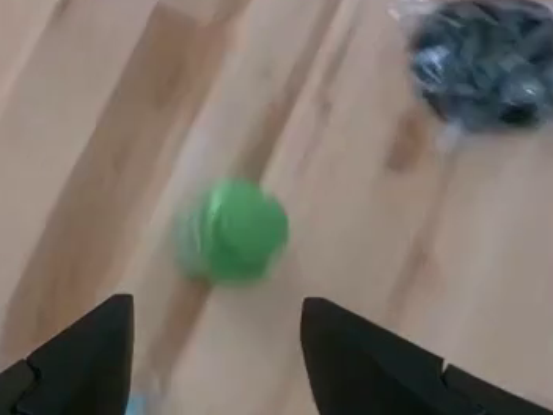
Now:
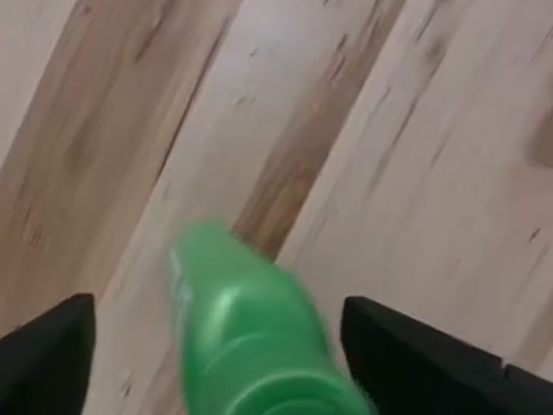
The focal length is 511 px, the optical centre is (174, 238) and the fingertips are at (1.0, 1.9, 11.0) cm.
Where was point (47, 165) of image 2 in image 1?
[101, 170]
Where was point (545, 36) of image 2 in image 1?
[386, 100]
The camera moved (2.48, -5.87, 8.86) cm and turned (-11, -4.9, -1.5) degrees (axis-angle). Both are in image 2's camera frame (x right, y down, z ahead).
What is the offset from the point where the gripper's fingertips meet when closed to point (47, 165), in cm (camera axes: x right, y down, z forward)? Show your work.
Match in image 1: (101, 170)
Lens distortion: small
Without the rotation = (101, 170) rotated by (11, 4.9, 1.5) degrees = (146, 66)
Disparity in x = 146 - 47 = 99 px
Pixels from centre = 146 - 174 = -28 px
Depth = (focal length * move right - pixels from centre * move ahead) / disparity = (511 * 2.48 - (-28) * 8.86) / 99 = (1267.28 - (-248.08)) / 99 = 1515.36 / 99 = 15.3 cm
Right of the camera = (x - centre x) * depth / focal length = (47 - 174) * 15.3 / 511 = -3.8 cm
Down from the camera = (y - centre y) * depth / focal length = (165 - 238) * 15.3 / 511 = -2.2 cm
Offset = (right, down, depth) - fingertips = (-3.8, -2.2, 15.3) - (1.0, 1.9, 11.0) = (-4.8, -4.1, 4.3) cm
If I closed now, would that point be between the fingertips? no
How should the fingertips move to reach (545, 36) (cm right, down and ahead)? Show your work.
Match in image 1: (386, 100)
Lens distortion: small
Without the rotation = (386, 100) rotated by (11, 4.9, 1.5) degrees = (464, -14)
Disparity in x = 464 - 545 = -81 px
Pixels from centre = 464 - 174 = 290 px
Depth = (focal length * move right - pixels from centre * move ahead) / disparity = (511 * 2.48 - 290 * 8.86) / (-81) = (1267.28 - 2569.4) / (-81) = -1302.12 / (-81) = 16.1 cm
Right of the camera ~ 11.9 cm
Down from the camera ~ -6.4 cm
Offset = (right, down, depth) - fingertips = (11.9, -6.4, 16.1) - (1.0, 1.9, 11.0) = (10.9, -8.3, 5.1) cm
If I closed now, would that point be between the fingertips? no
